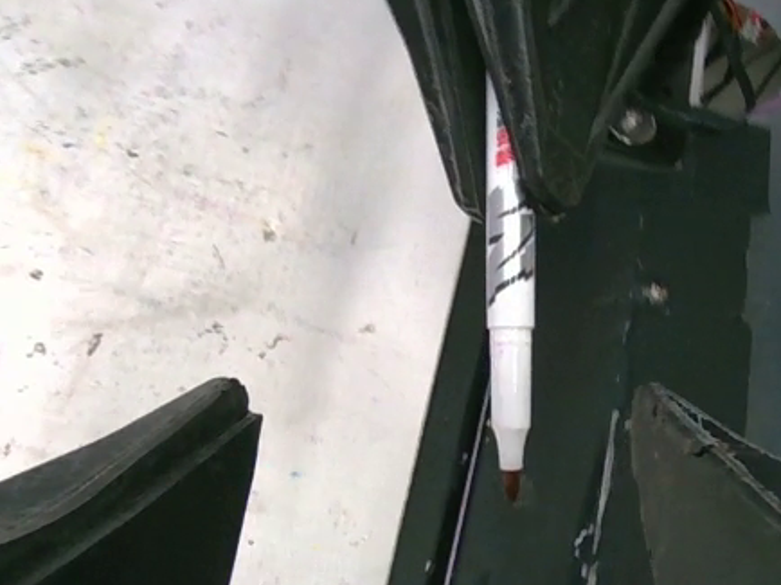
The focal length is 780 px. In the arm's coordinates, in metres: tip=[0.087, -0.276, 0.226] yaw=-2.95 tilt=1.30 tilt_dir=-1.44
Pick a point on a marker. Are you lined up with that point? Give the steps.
Marker: at (508, 213)
Where the gripper would land, going straight down: (357, 538)
Gap right in the picture ≈ 0.013 m
Gap up in the picture ≈ 0.037 m
Picture right, in the arm's axes = (cos(yaw), sin(yaw)) = (cos(-2.95), sin(-2.95)) = (-0.982, -0.190)
Picture up, in the arm's axes = (-sin(yaw), cos(yaw)) = (0.190, -0.982)
Move = gap right * picture right + gap up * picture up = 0.013 * (-0.982, -0.190) + 0.037 * (0.190, -0.982) = (-0.006, -0.039) m
Target = tip + move = (0.087, -0.276) + (-0.006, -0.039) = (0.081, -0.315) m
Length of the move = sqrt((-0.006)^2 + (-0.039)^2) = 0.039 m
Lined up (within 0.02 m)? 0.039 >= 0.02, so no
